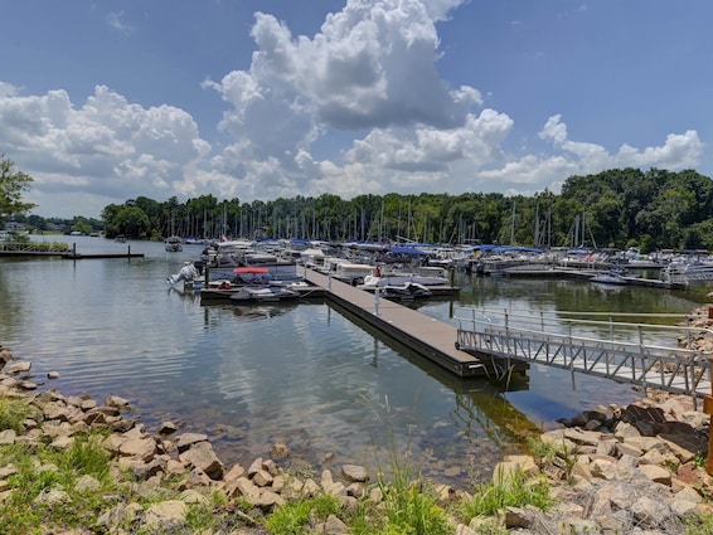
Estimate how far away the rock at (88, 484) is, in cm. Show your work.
Endpoints: (74, 487), (100, 485)
Actual size ~ 37.6 cm
Size in pixels = sqrt((100 - 74)**2 + (487 - 485)**2) = 26 px
Focal length ~ 490 px
Depth = focal length * actual size / size in pixels = 490 * 37.6 / 26 = 708.6 cm
